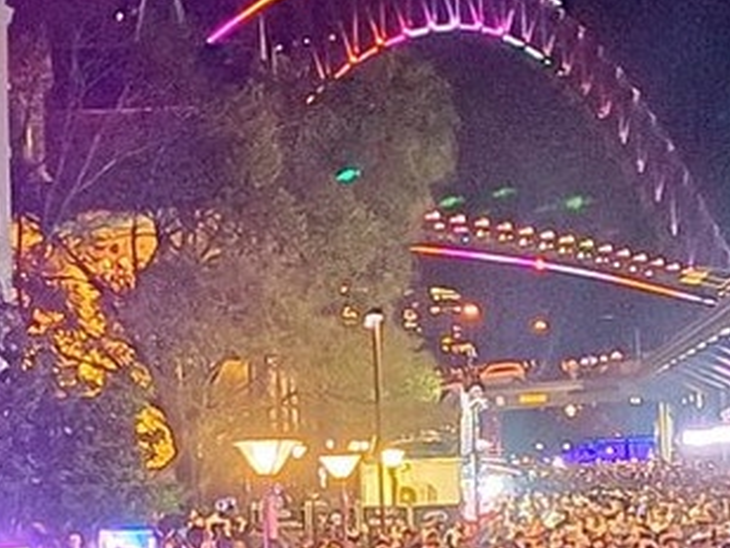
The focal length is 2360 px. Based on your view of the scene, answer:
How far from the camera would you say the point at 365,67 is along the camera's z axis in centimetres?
5606

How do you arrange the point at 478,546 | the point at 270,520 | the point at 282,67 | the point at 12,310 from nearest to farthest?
1. the point at 270,520
2. the point at 478,546
3. the point at 12,310
4. the point at 282,67

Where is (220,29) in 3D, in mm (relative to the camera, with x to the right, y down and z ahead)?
(-3858, -6555, 63917)

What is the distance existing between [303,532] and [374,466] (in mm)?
3059

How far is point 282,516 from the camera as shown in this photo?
1714 inches

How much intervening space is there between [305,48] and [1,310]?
21454 millimetres

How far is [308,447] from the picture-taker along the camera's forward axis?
52.3 metres

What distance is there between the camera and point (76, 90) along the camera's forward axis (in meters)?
52.4

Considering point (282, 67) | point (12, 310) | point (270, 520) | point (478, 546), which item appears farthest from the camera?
point (282, 67)

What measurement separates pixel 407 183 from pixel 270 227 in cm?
634

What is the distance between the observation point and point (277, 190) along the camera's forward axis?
4840cm

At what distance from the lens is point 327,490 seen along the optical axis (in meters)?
57.0

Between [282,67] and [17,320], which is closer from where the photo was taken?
[17,320]

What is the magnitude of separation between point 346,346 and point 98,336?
5548 millimetres

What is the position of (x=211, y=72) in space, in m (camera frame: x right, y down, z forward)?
(-3.33, -4.38, 51.72)

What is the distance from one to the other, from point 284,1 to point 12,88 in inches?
669

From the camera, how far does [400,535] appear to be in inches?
1344

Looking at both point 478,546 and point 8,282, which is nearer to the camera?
point 478,546

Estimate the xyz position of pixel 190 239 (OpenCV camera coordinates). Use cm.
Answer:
(-355, -69, 4822)

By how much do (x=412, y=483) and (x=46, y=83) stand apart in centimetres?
1306

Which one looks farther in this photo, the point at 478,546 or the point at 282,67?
the point at 282,67

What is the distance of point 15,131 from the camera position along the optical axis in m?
52.8

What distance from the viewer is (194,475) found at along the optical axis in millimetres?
48578
